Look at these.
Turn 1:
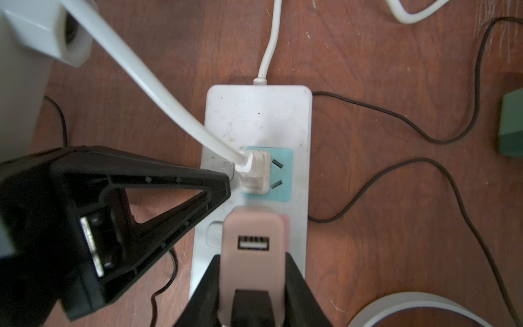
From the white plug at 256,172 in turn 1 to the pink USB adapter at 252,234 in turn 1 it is 0.04m.
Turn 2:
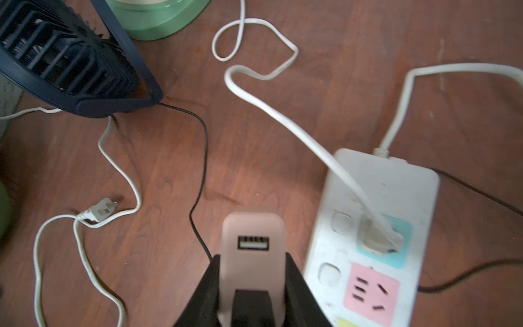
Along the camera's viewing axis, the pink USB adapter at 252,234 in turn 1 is 0.07m out.
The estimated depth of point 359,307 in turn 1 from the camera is 0.14m.
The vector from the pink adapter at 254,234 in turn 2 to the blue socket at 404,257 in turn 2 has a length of 0.14m.
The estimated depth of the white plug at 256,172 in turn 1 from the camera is 0.10m.
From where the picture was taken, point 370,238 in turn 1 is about 0.14m away.
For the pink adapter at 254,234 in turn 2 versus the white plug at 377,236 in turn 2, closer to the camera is the pink adapter.
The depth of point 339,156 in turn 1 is 0.15m.
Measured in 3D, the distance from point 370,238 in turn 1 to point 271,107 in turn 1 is 0.12m.
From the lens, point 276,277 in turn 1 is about 0.07m away.
